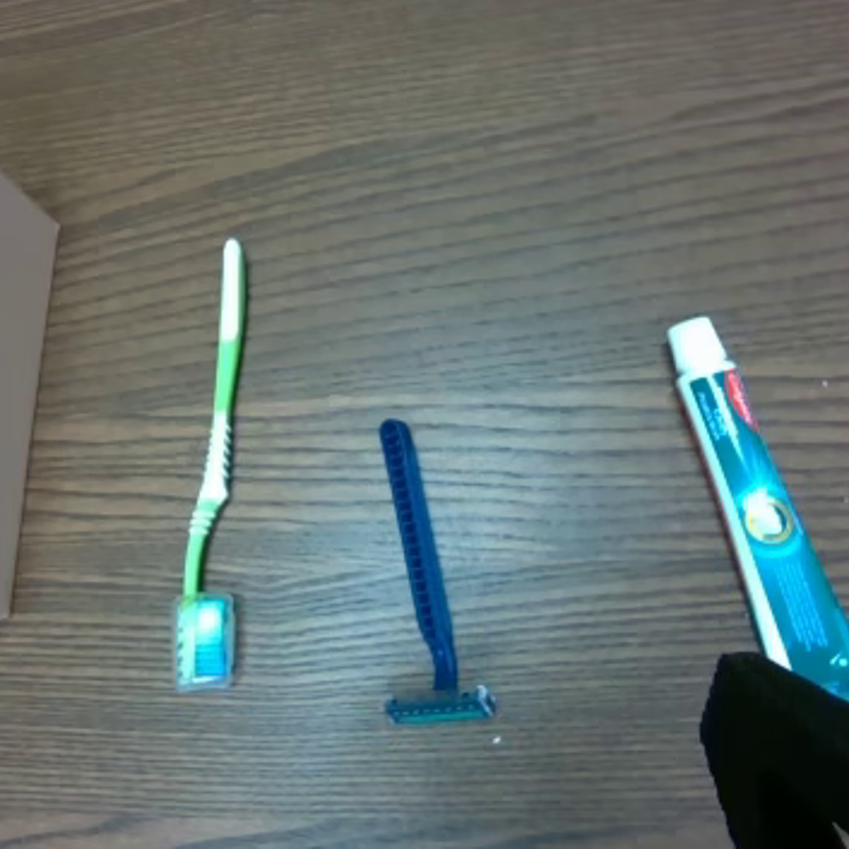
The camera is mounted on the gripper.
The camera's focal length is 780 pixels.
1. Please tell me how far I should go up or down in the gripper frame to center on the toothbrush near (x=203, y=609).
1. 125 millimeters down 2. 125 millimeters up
1. 125 millimeters down
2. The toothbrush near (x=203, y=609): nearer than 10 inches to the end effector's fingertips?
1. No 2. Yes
2. Yes
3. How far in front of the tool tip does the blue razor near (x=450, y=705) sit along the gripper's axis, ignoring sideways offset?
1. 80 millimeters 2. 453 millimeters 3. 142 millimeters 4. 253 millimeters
3. 142 millimeters
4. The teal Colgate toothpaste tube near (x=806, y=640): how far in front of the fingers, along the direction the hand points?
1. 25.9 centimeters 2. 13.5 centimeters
2. 13.5 centimeters
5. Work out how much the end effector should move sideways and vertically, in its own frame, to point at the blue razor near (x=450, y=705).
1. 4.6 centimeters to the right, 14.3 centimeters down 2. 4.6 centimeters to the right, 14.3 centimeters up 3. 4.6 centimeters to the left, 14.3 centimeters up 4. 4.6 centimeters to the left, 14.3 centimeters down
1. 4.6 centimeters to the right, 14.3 centimeters down
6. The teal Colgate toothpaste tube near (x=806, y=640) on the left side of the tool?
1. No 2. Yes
1. No
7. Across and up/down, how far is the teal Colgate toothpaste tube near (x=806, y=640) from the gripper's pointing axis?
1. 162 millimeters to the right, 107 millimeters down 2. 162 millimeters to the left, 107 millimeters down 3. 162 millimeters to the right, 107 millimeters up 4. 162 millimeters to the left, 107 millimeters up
1. 162 millimeters to the right, 107 millimeters down
